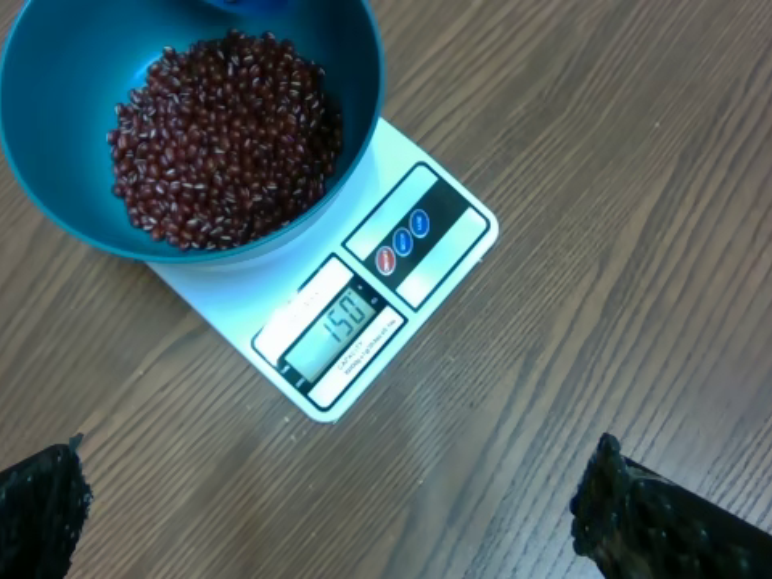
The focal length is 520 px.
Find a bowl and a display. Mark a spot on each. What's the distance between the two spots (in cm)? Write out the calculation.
Bowl: pixel (84, 45), depth ≈ 25.9 cm
Display: pixel (333, 330), depth ≈ 28.2 cm
Gap across the image ≈ 19.0 cm
Depth gap = 28.2 - 25.9 = 2.3 cm
Total distance = √(gap across the image² + depth gap²) = √(19.0² + 2.3²) = 19.1 cm
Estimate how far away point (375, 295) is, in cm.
28.5
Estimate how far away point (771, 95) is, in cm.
32.3
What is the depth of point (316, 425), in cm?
28.8
